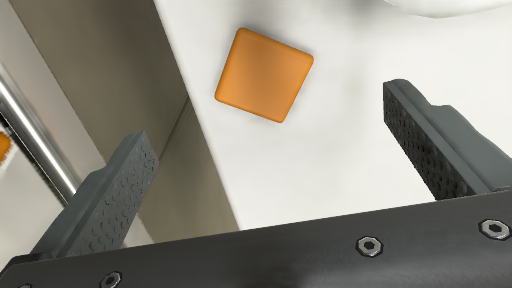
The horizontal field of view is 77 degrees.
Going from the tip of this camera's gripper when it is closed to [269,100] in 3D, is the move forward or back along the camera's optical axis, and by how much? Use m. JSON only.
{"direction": "forward", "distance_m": 0.063}

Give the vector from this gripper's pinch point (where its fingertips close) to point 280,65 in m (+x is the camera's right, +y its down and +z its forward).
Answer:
(0.013, -0.041, 0.050)

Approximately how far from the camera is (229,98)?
215 mm

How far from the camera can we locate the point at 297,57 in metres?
0.199

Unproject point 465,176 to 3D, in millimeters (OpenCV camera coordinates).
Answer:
(54, 8, 83)

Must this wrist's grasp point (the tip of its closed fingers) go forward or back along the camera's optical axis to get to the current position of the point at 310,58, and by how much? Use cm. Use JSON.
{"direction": "forward", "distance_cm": 4.8}

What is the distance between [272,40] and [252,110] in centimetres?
4.8

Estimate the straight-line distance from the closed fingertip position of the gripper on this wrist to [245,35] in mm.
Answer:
70

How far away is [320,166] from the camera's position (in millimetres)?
254

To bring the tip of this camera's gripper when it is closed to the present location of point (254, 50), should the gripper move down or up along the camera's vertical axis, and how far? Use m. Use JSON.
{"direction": "up", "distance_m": 0.049}

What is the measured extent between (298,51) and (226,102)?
0.057 metres

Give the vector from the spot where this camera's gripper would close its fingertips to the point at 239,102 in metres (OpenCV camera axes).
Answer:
(-0.014, -0.019, 0.064)

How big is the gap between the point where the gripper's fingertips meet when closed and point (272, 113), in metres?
0.070

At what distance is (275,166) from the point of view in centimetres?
25.5

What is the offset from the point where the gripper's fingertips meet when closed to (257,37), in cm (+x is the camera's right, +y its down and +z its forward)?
(-0.2, -5.5, 4.1)

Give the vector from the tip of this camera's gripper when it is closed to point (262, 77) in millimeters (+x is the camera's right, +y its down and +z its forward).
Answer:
(1, -34, 54)

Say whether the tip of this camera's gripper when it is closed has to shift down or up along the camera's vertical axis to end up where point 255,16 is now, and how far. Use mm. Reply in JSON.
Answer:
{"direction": "up", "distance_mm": 68}

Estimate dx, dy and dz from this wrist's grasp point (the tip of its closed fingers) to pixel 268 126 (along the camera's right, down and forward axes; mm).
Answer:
(6, -4, 83)

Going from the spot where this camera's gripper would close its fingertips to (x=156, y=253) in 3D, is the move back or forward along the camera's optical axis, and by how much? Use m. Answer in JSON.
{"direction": "back", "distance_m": 0.085}

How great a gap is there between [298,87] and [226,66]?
0.048 meters
